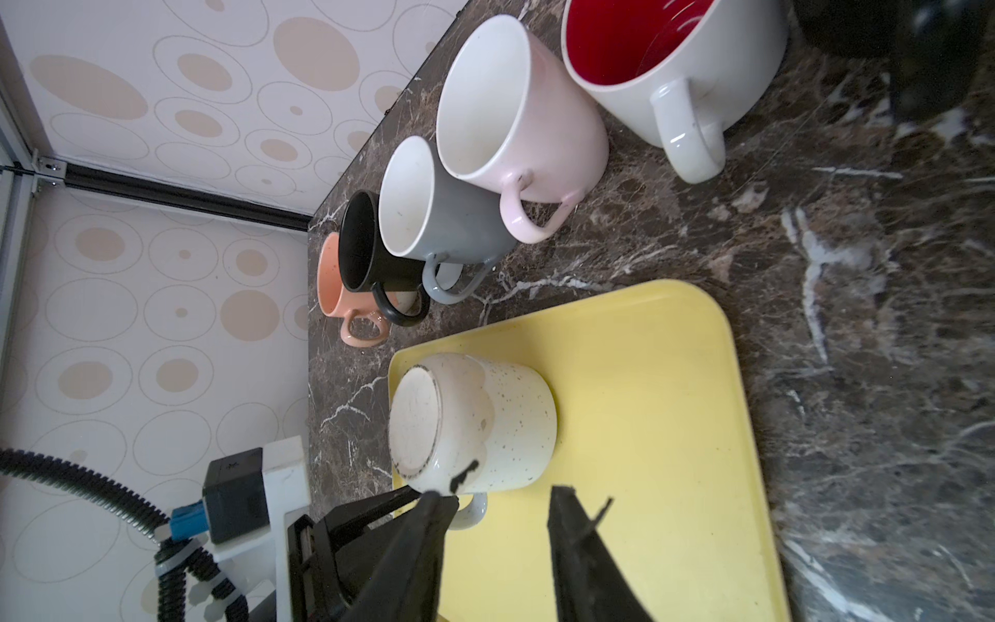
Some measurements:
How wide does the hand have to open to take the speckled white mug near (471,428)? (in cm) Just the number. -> 11.3
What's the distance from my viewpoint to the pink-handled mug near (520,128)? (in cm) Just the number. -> 17.6
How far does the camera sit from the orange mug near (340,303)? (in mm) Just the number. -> 370
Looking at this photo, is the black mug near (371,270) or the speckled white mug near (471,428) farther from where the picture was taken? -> black mug
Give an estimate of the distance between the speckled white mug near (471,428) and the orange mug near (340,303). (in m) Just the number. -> 0.236
